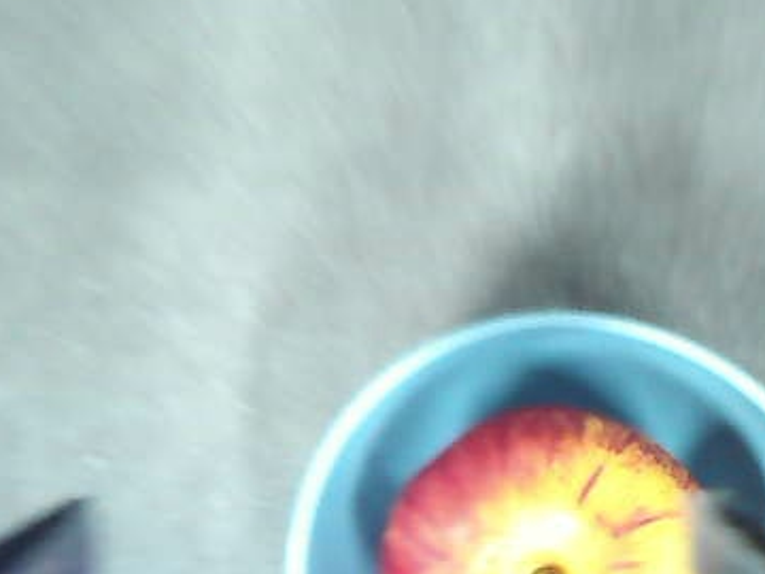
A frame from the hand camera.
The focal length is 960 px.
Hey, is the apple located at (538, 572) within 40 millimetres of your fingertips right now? nope
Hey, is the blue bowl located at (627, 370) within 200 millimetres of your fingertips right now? yep
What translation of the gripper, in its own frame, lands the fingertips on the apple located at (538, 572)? right by 28 millimetres, down by 41 millimetres and forward by 47 millimetres
